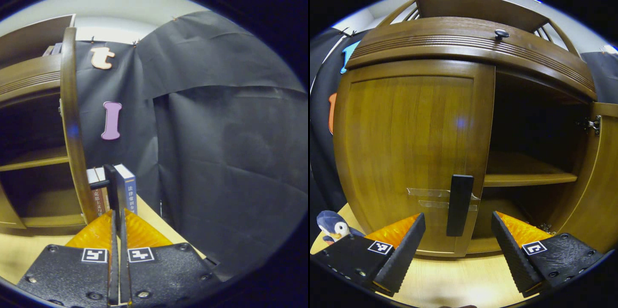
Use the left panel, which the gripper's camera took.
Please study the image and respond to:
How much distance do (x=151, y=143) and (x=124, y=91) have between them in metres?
0.530

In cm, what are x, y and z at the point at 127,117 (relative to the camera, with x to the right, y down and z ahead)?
(-19.3, -32.7, 101.6)

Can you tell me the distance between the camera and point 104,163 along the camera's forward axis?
1.019 meters

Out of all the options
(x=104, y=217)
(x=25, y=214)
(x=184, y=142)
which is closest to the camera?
(x=104, y=217)

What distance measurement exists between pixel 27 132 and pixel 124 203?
1.833ft

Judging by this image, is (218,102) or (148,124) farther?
(148,124)

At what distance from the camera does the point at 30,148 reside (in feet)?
1.386

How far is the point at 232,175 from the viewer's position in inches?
21.62

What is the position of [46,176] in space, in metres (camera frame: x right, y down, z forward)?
(-0.550, 0.138, 0.538)

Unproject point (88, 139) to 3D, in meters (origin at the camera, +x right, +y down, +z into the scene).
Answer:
(-0.467, -0.118, 0.899)

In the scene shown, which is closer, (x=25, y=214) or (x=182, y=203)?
(x=25, y=214)

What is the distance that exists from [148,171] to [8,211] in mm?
1047

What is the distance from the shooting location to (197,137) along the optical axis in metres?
0.665

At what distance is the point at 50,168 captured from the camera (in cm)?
54.3

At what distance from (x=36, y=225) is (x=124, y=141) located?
34.86 inches

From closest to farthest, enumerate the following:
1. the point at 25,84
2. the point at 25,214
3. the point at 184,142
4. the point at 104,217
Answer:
the point at 104,217, the point at 25,84, the point at 25,214, the point at 184,142

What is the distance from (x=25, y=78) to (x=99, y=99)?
2.346 feet

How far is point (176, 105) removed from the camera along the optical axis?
723 mm

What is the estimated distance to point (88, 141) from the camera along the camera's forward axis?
2.963 feet

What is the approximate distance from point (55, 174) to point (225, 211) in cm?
92.3

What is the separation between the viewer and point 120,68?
88.1cm

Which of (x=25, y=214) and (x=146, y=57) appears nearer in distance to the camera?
(x=25, y=214)

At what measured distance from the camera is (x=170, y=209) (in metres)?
1.053
